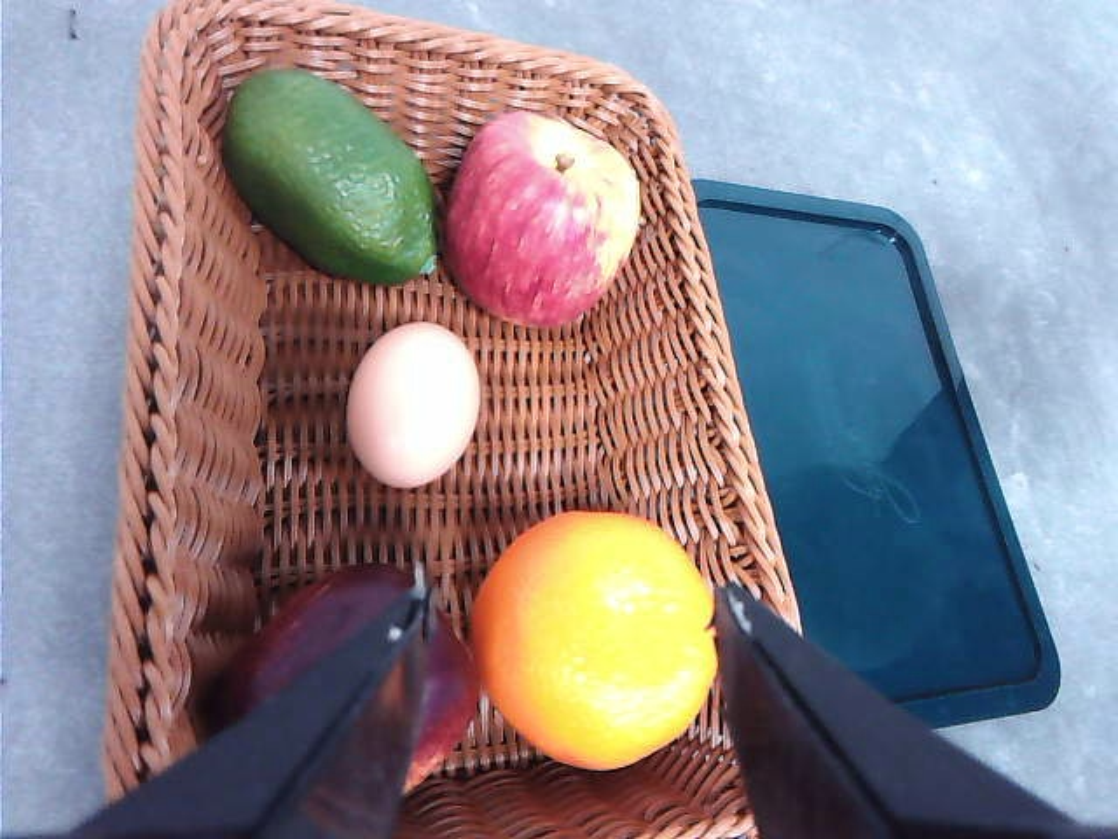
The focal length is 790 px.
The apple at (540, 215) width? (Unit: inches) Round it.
My estimate is 3 in.
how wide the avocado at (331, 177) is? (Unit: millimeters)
Probably around 55 mm.
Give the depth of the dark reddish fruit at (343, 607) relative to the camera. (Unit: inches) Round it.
Estimated at 8 in.
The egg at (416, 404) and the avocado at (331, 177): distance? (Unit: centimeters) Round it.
roughly 8 cm
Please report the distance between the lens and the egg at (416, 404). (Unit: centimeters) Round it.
26 cm.
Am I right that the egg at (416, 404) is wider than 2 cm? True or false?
True
